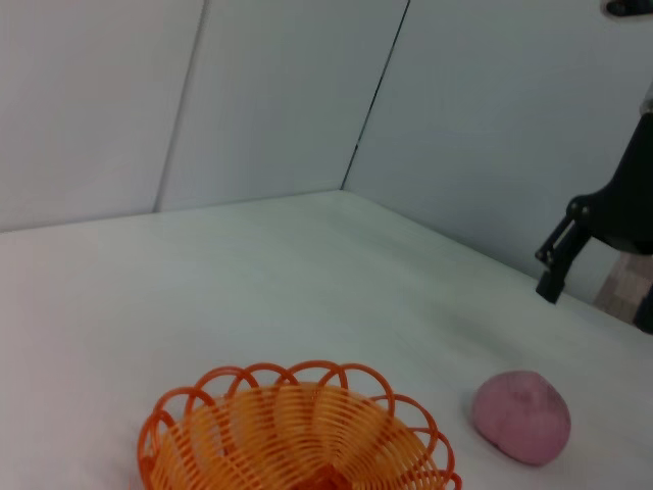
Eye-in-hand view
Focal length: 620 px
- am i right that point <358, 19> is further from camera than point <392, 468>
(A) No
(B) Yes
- (B)
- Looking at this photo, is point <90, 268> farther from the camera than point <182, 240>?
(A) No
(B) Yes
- (A)
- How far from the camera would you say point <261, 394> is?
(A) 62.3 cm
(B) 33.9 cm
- (B)
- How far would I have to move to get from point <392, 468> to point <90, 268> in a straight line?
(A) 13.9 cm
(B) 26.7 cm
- (B)
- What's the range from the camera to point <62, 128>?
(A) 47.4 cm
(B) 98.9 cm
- (A)
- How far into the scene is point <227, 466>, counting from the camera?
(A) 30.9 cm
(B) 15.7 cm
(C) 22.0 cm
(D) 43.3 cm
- (A)
